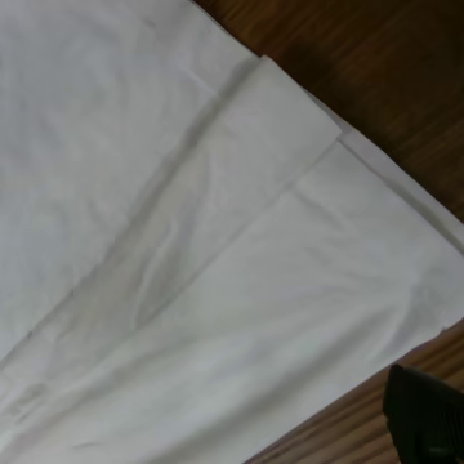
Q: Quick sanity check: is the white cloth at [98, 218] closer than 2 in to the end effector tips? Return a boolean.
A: false
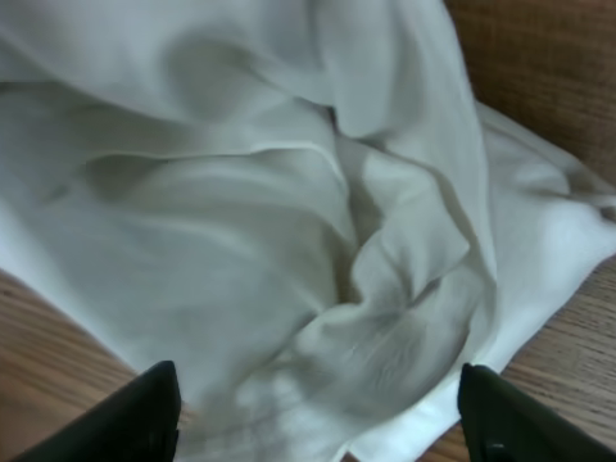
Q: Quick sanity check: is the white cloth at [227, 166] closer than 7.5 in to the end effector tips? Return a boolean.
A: true
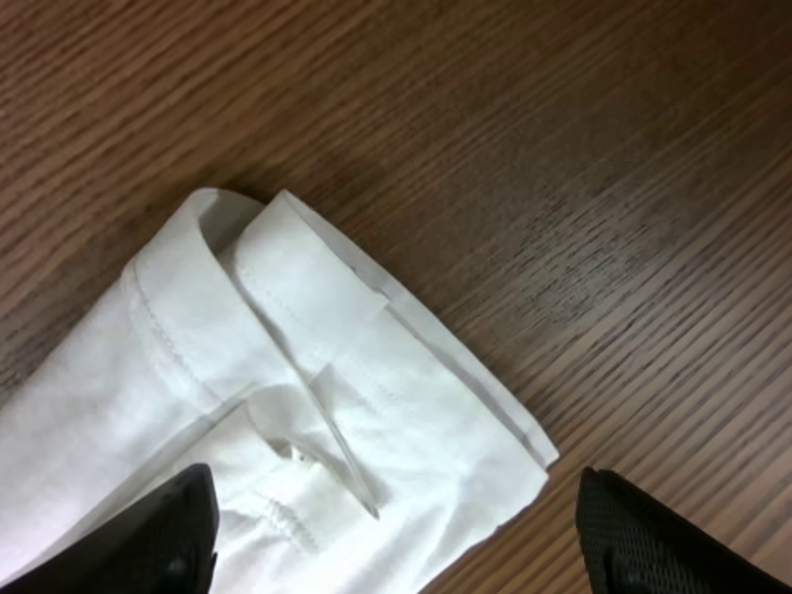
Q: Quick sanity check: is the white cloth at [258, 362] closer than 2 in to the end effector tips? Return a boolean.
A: false
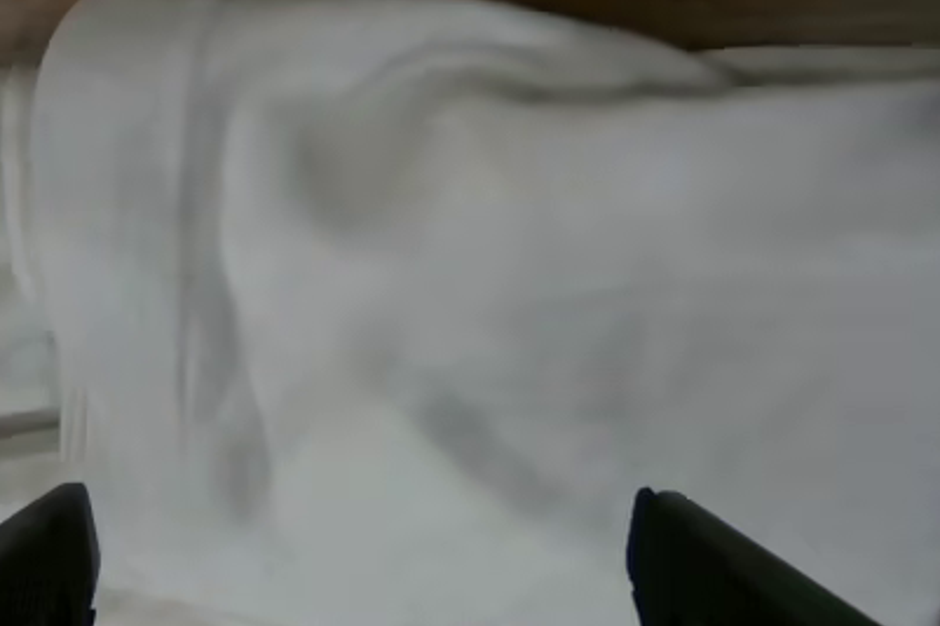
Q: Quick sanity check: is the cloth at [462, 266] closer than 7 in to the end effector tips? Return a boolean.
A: true
